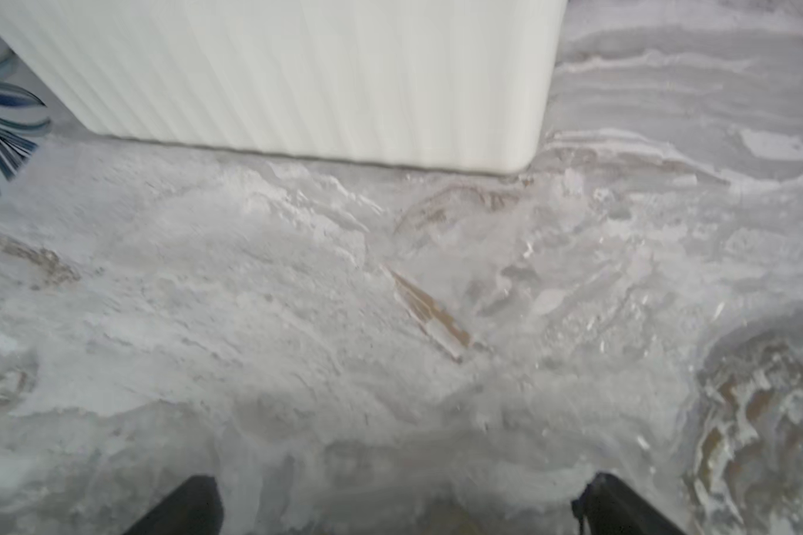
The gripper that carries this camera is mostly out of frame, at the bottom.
Give the up/down error between the gripper's forward axis and the ribbed white storage box at (305, 51), measured in the wrist camera view. Give it in centimeters. Tell me briefly. 9.2 cm up relative to the gripper axis.
How far past the fingertips, in the pointing direction, is the ribbed white storage box at (305, 51) in centimeters? Tell me briefly. Approx. 13.5 cm.
Should the hand be moved left or right to match up with the ribbed white storage box at (305, 51)? Tell me briefly. Left for the ribbed white storage box at (305, 51).
